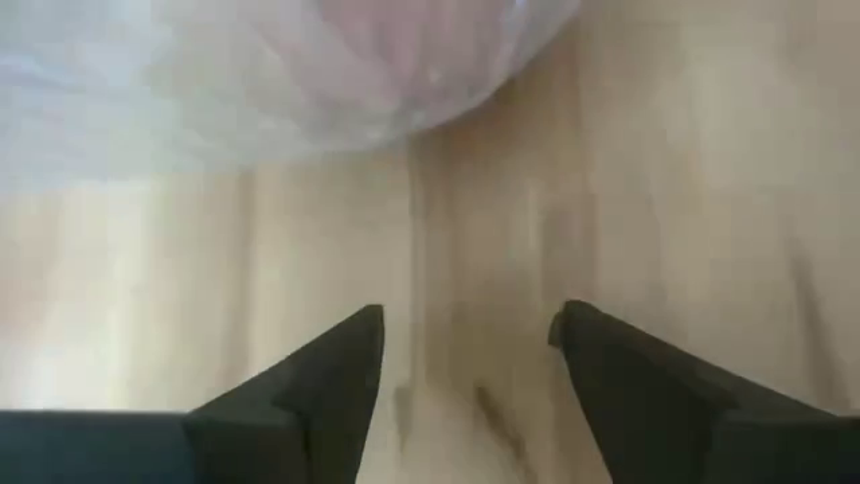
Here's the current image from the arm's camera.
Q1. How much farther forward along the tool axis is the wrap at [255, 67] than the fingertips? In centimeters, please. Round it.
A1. About 7 cm.

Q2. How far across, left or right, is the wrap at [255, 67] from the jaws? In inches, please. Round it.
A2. 3 in to the left.

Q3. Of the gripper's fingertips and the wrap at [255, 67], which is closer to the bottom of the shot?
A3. The gripper's fingertips.

